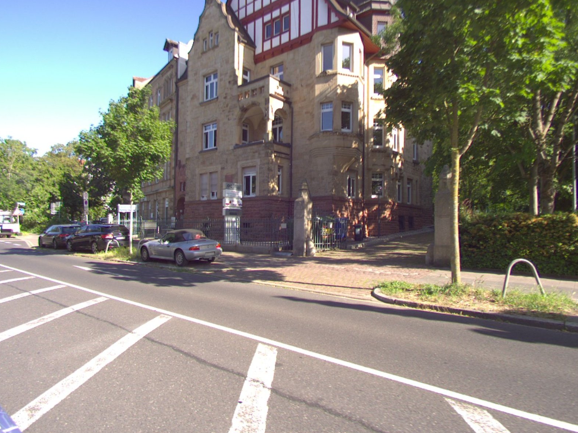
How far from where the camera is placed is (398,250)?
60.2ft

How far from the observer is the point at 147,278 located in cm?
1150

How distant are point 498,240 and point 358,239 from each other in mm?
12943

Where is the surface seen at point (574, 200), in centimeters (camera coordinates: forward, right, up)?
(1641, 1229, 67)

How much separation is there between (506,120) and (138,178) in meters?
14.6

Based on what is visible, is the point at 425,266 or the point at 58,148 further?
the point at 58,148

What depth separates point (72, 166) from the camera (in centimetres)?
6901

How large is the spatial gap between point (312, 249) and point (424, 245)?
7569 millimetres

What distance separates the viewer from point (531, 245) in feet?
34.5

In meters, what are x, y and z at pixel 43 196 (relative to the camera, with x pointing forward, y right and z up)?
(47.48, -32.90, 2.63)

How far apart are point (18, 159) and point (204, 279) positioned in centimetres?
6013

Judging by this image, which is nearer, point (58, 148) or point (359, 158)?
point (359, 158)

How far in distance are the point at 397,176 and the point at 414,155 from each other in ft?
16.7

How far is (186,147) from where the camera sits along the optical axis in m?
31.0

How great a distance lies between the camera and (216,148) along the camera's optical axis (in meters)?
25.3

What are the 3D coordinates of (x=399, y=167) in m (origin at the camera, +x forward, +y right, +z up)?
(26.61, 7.90, 3.43)

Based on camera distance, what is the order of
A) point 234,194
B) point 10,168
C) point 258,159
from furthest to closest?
point 10,168 > point 258,159 > point 234,194

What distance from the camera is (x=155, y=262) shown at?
45.9 ft

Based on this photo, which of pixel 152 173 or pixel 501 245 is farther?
pixel 152 173

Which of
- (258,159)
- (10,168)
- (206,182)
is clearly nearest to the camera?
(258,159)

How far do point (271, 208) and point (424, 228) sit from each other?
57.8 feet

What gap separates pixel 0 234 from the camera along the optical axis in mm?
35011

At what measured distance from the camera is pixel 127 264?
15313 millimetres
